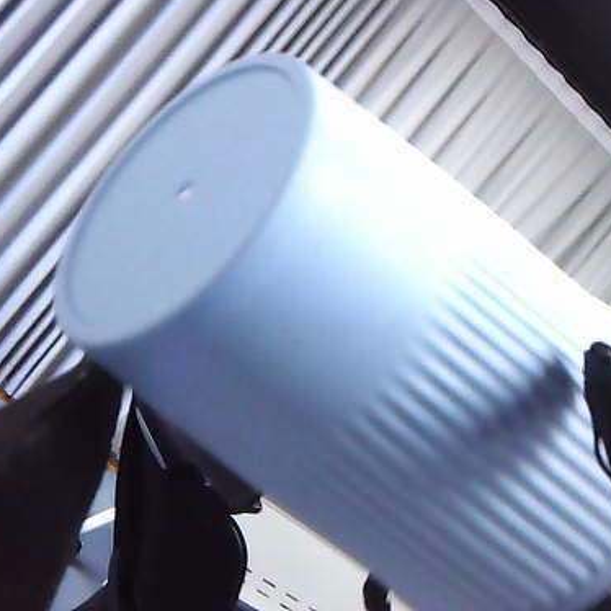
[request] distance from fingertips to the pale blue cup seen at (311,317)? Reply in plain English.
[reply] Distance from the claw tips to the pale blue cup seen at (311,317) is estimated at 2 centimeters.
